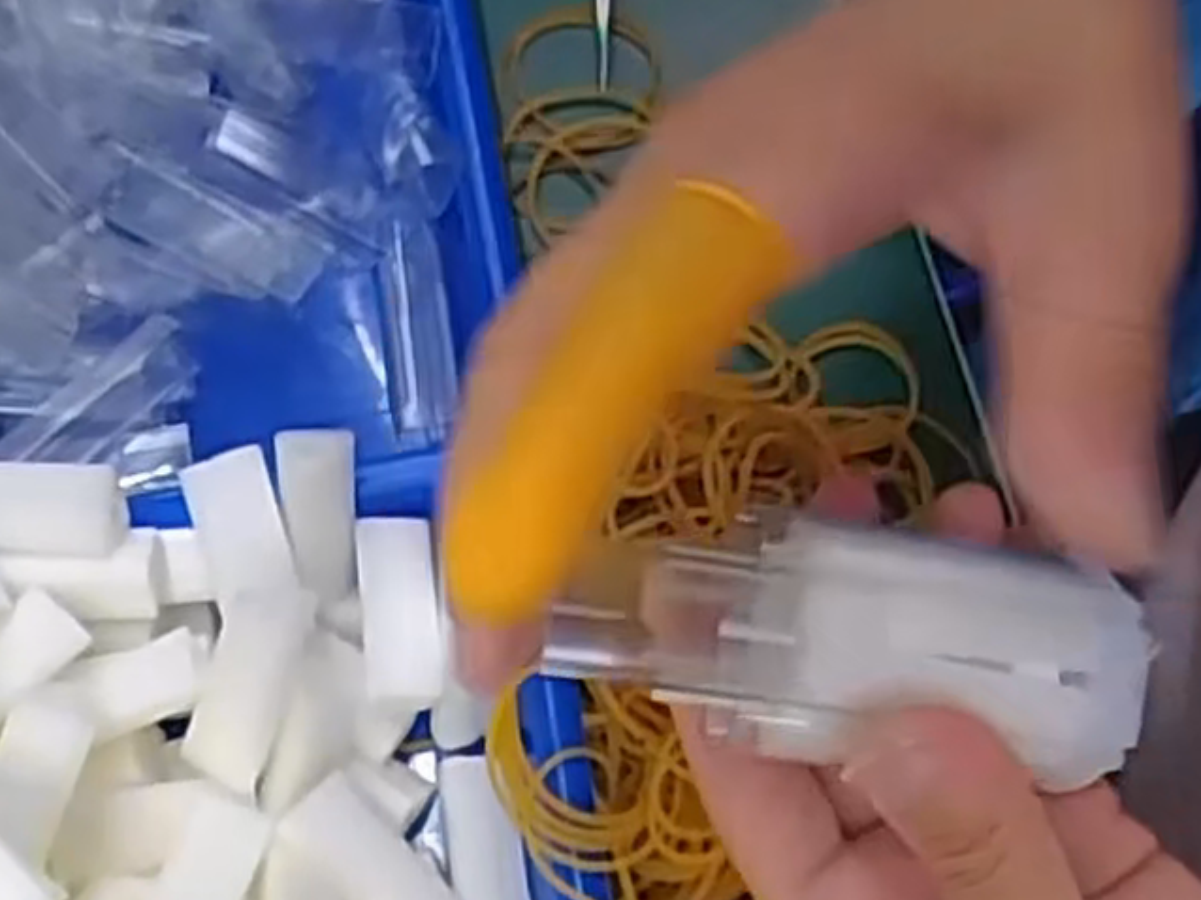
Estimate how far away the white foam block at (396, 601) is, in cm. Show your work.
Opposite edges: (396, 517), (410, 709)
Real span ≈ 4.5 cm
Span in the image = √((410 − 396)² + (709 − 517)²) = 193 px
Focal length ≈ 1400 px
Depth = focal length × real span ÷ span in the image = 1400 × 4.5 ÷ 193 = 32.6 cm
